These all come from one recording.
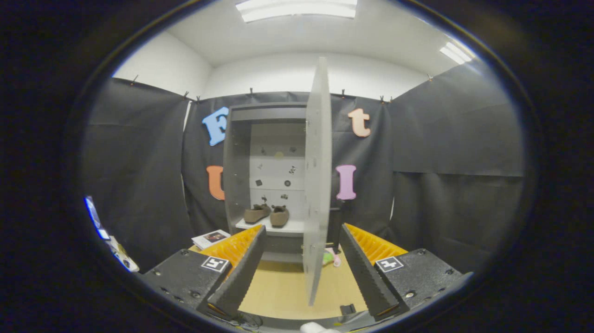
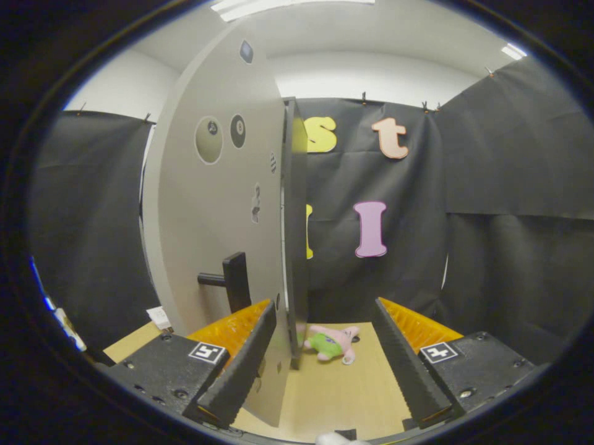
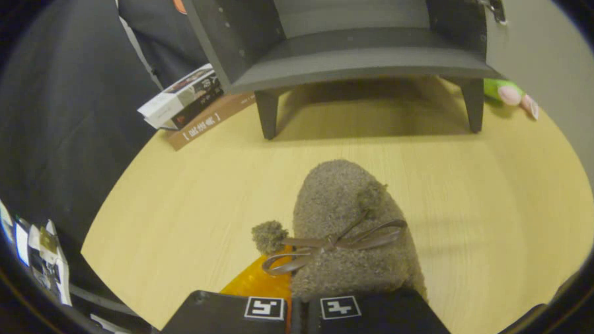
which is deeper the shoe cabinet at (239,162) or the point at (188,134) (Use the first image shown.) the point at (188,134)
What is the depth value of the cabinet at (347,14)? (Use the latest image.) 35.4 cm
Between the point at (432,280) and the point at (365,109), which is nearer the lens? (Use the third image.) the point at (432,280)
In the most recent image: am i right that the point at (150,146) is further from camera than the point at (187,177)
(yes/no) yes
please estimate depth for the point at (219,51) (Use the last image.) 23.2 cm
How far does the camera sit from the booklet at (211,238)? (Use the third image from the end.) 74.8 cm
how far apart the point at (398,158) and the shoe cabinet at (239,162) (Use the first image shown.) 118.1 cm
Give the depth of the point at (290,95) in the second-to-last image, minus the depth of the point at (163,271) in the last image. 81.1 cm
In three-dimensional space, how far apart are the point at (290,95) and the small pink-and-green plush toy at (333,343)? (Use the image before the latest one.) 148.7 cm
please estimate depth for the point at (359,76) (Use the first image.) 117.1 cm
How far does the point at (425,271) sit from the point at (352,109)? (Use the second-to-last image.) 113.5 cm
